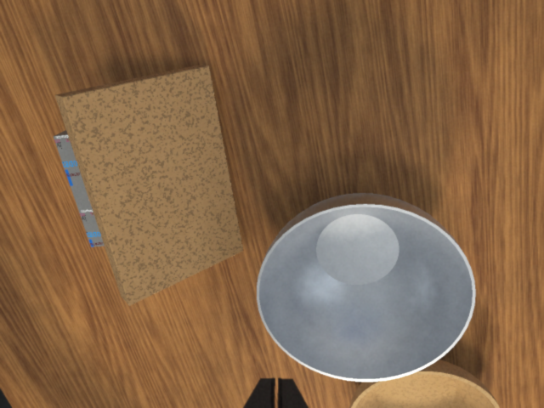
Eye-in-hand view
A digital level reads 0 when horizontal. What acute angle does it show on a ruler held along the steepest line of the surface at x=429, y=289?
54°
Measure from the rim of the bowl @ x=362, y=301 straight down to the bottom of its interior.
2.5 inches
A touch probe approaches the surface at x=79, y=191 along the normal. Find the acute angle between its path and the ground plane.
90°
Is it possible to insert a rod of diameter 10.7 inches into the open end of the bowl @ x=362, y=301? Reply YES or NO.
NO
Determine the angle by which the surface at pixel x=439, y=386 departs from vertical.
90°
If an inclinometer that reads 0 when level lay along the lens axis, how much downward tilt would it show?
64°
